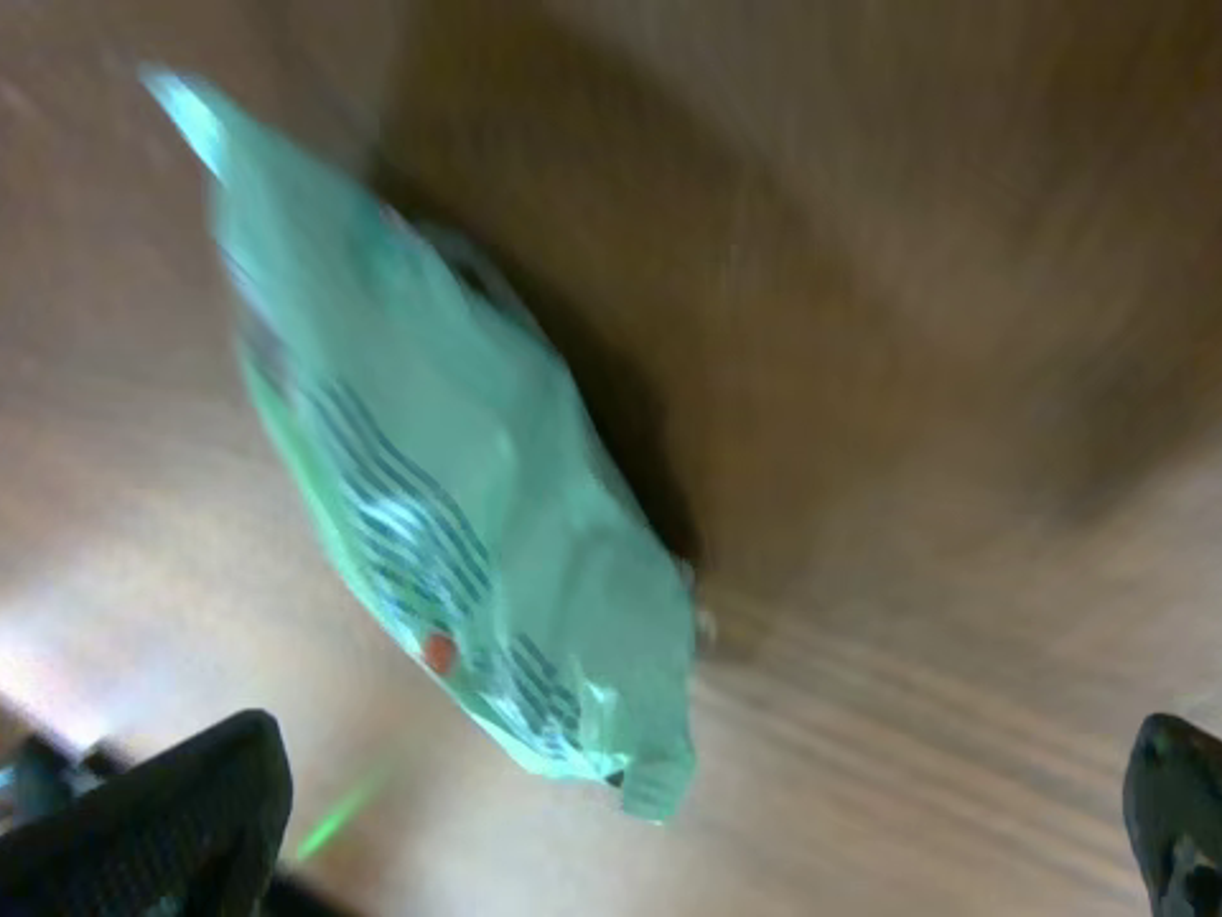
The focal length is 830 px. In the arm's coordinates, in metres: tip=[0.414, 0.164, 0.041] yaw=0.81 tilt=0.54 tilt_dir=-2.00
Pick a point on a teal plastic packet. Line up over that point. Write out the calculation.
Teal plastic packet: at (497, 556)
Going straight down, the gripper lands at: (854, 522)
Gap right in the picture ~ -0.040 m
Gap up in the picture ~ 0.005 m, after correcting for the viewing angle (in raw pixels, the point is below the landing spot)
Picture right, in the arm's axes = (cos(yaw), sin(yaw)) = (cos(0.81), sin(0.81)) = (0.689, 0.724)
Picture up, in the arm's axes = (-sin(yaw), cos(yaw)) = (-0.724, 0.689)
Move = gap right * picture right + gap up * picture up = -0.040 * (0.689, 0.724) + 0.005 * (-0.724, 0.689) = (-0.031, -0.026) m
Goal = tip + move = (0.414, 0.164) + (-0.031, -0.026) = (0.383, 0.138) m
Length of the move = sqrt((-0.031)**2 + (-0.026)**2) = 0.040 m
Lined up before moving (within 0.02 m)? 0.040 >= 0.02, so no
